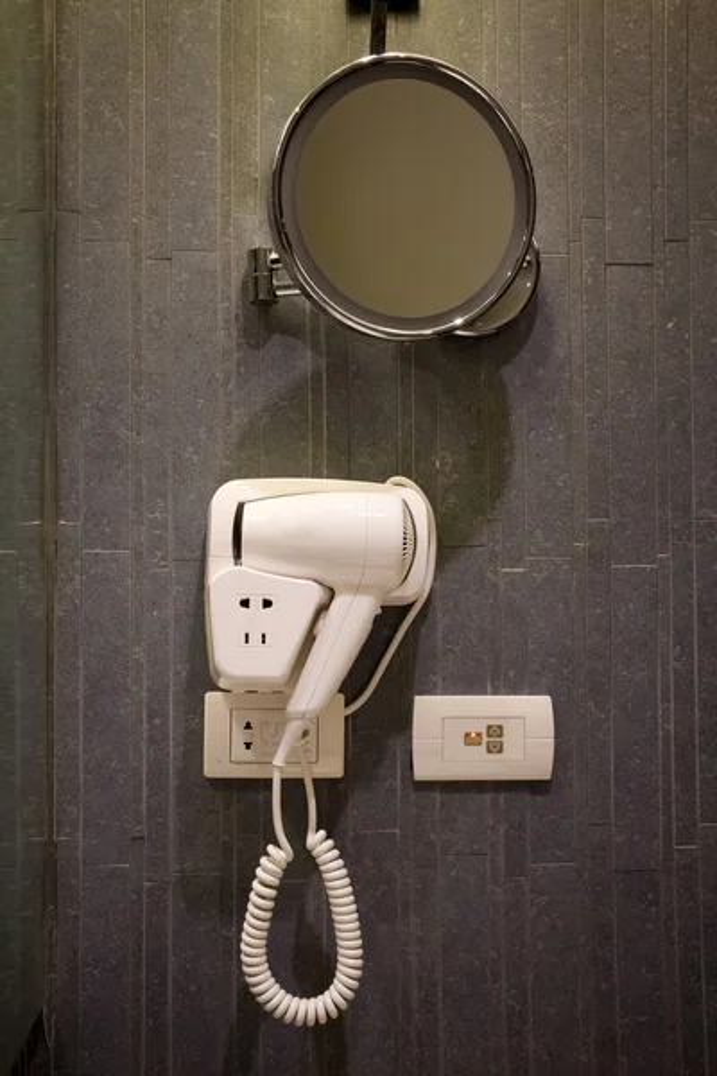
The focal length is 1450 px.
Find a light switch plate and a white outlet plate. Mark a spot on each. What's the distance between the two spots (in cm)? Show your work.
Light switch plate: pixel (483, 737), depth ≈ 122.6 cm
White outlet plate: pixel (266, 736), depth ≈ 121.2 cm
Difference in the image plane ≈ 18.3 cm
Depth difference = 122.6 - 121.2 = 1.4 cm
Straight-line distance = √(difference in the image plane² + depth difference²) = √(18.3² + 1.4²) = 18.4 cm
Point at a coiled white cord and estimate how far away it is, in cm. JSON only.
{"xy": [328, 876], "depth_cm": 116.8}
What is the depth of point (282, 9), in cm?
123.1
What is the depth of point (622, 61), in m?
1.246
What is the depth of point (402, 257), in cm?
117.2
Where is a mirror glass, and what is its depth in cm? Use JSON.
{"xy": [402, 194], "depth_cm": 117.0}
